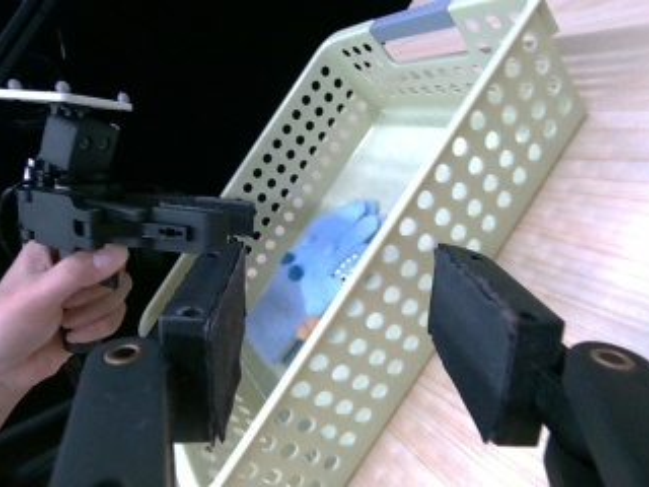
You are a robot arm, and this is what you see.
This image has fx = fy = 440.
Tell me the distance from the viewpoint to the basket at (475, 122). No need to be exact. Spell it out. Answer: twenty-one centimetres
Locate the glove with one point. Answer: (327, 260)
